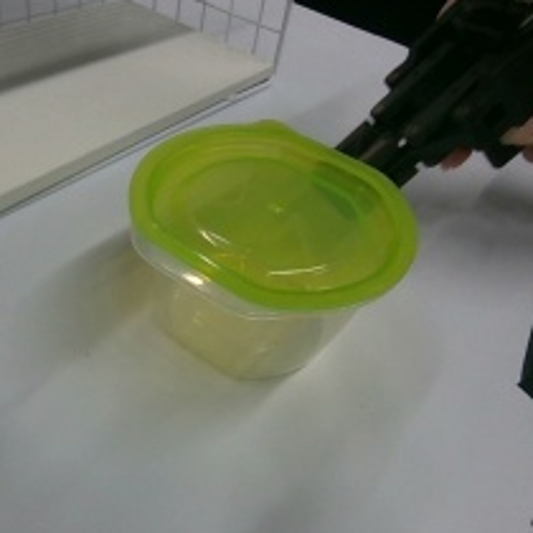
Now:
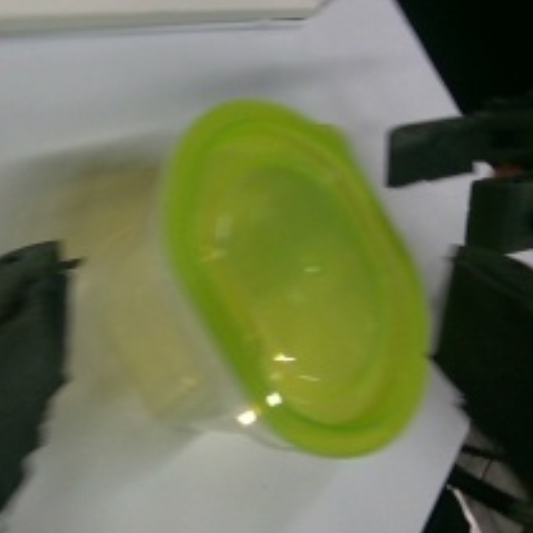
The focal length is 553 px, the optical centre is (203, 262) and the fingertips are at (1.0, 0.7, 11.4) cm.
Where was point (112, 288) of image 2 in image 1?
[165, 306]
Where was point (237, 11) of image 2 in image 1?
[202, 100]
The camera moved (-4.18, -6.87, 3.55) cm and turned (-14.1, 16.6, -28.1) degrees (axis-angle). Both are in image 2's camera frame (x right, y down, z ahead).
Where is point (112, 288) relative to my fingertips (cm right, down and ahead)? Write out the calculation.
In image 1: (165, 306)
Lens distortion: small
With the camera's turn undone = (165, 306) rotated by (14.1, -16.6, 28.1) degrees = (17, 105)
Shift in y = 105 - 288 = -183 px
Pixels from centre = 105 - 262 = -157 px
Depth = (focal length × move down - pixels from centre × move ahead) / shift = (553 × (-6.87) - (-157) × 3.55) / (-183) = (-3799.11 - (-557.35)) / (-183) = -3241.76 / (-183) = 17.7 cm
Right of the camera = (x - centre x) × depth / focal length = (112 - 203) × 17.7 / 553 = -2.9 cm
Down from the camera = (y - centre y) × depth / focal length = (288 - 262) × 17.7 / 553 = 0.8 cm
Offset = (right, down, depth) - fingertips = (-2.9, 0.8, 17.7) - (1.0, 0.7, 11.4) = (-3.9, 0.1, 6.3) cm
Between the fingers? no
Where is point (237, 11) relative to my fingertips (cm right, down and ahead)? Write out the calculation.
In image 1: (202, 100)
Lens distortion: small
With the camera's turn undone = (202, 100) rotated by (14.1, -16.6, 28.1) degrees = (159, -83)
Shift in y = -83 - 11 = -94 px
Pixels from centre = -83 - 262 = -345 px
Depth = (focal length × move down - pixels from centre × move ahead) / shift = (553 × (-6.87) - (-345) × 3.55) / (-94) = (-3799.11 - (-1224.75)) / (-94) = -2574.36 / (-94) = 27.4 cm
Right of the camera = (x - centre x) × depth / focal length = (237 - 203) × 27.4 / 553 = 1.7 cm
Down from the camera = (y - centre y) × depth / focal length = (11 - 262) × 27.4 / 553 = -12.4 cm
Offset = (right, down, depth) - fingertips = (1.7, -12.4, 27.4) - (1.0, 0.7, 11.4) = (0.7, -13.1, 16.0) cm
Between the fingers? no
